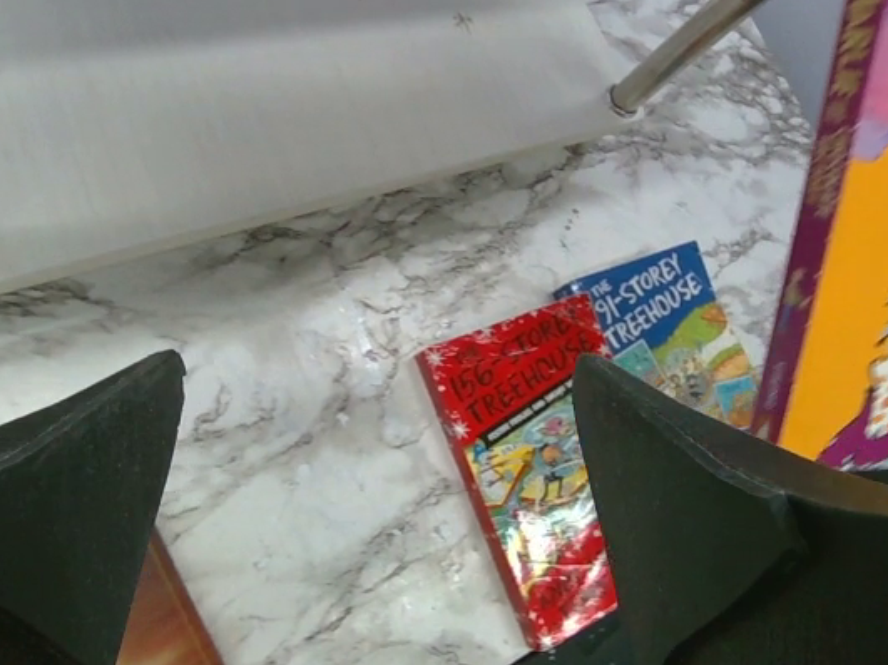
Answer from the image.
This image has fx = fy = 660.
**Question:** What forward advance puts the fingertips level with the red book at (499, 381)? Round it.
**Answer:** The red book at (499, 381): 15 cm.

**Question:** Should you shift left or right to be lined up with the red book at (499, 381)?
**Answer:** Right.

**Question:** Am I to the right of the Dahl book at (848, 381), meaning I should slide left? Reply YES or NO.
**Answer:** NO.

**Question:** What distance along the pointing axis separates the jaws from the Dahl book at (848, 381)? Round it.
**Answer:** 1 cm along the approach axis.

